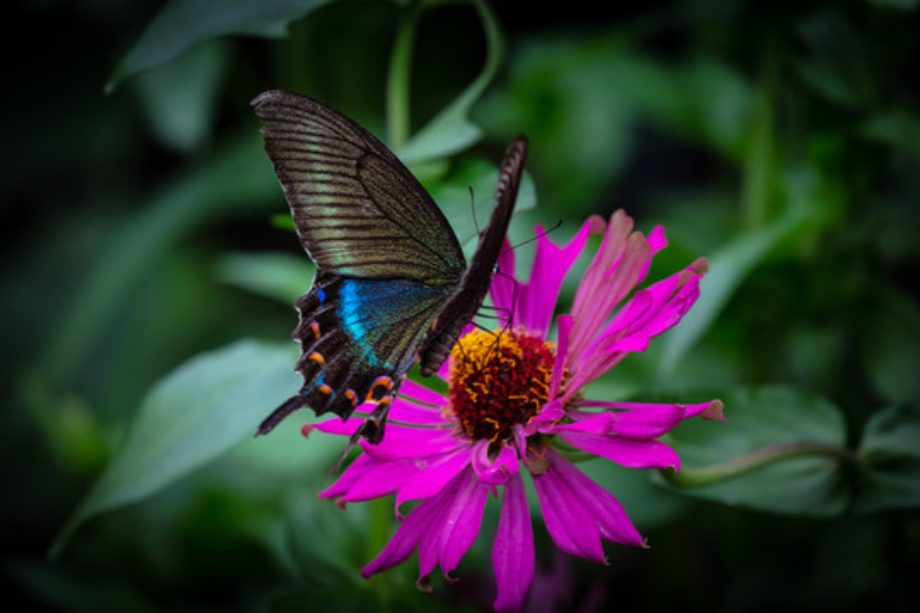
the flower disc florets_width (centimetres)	2.1
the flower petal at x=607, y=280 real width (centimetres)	0.8
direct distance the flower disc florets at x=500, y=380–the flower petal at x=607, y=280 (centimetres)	3.1
